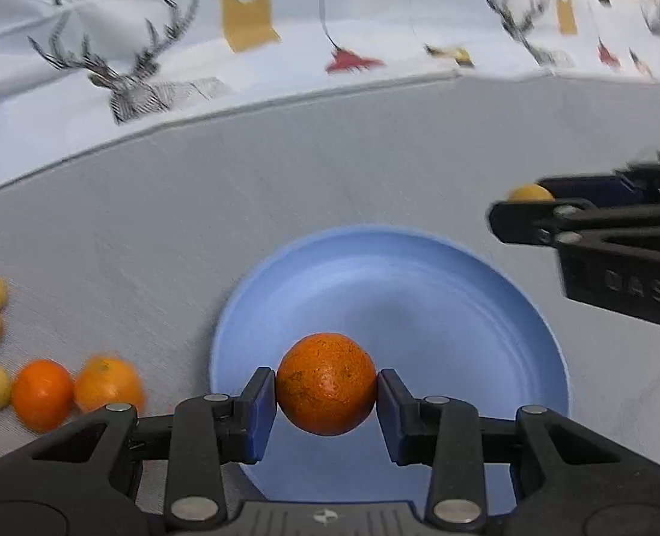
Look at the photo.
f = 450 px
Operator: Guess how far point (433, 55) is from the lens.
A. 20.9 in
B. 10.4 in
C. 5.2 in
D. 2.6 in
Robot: A
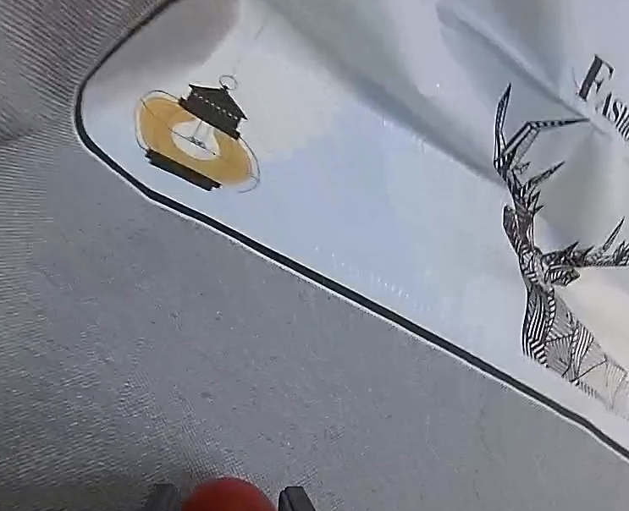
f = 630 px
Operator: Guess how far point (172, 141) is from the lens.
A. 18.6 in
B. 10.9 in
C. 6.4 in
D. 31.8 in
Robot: B
